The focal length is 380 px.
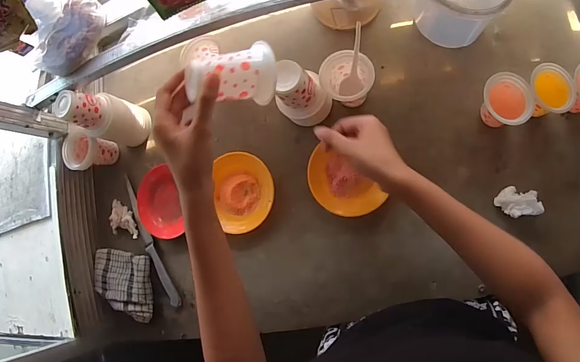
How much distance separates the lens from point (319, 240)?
54.3cm

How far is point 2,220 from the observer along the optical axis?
2.016 feet

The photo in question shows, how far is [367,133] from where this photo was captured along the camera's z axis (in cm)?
43.1

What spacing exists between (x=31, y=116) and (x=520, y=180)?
759 mm

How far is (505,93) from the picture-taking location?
0.43m

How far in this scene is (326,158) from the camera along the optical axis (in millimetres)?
544

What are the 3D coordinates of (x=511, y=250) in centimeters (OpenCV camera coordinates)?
(22.4, 6.8, 32.8)

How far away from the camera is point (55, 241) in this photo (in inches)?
21.88

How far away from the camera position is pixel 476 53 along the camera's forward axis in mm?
509

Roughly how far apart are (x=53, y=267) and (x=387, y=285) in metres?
0.56

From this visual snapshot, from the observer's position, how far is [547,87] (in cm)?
40.8

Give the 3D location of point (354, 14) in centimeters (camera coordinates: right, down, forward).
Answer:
(9.4, -26.2, 53.7)

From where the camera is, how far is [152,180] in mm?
613

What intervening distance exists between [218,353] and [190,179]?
7.23 inches

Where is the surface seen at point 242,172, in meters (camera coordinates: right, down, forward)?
(-0.074, -0.014, 0.581)

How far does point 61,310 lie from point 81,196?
0.21m
